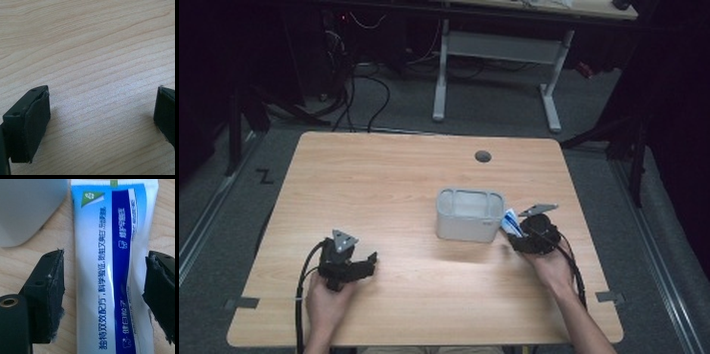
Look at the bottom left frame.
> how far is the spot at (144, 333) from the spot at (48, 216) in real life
3.4 inches
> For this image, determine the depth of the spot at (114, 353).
3.5 inches
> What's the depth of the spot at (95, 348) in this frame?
3.6 inches
